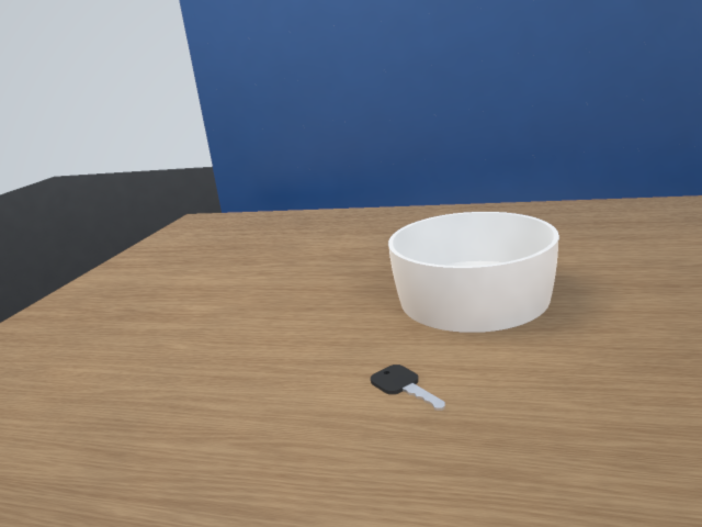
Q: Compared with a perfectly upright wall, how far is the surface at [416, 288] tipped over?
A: 5°
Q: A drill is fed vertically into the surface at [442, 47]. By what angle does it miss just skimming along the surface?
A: 0°
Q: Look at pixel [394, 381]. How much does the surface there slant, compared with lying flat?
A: 0°
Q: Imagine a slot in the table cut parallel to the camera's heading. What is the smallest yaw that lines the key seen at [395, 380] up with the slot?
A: 33°
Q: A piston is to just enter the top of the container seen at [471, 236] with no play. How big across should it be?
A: 0.120 metres
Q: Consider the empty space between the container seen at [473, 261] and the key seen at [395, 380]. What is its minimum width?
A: 0.056 metres
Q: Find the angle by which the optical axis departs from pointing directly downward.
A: 69°
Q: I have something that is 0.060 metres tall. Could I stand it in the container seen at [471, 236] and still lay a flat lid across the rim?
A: no
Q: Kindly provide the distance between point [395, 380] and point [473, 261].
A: 0.184 metres
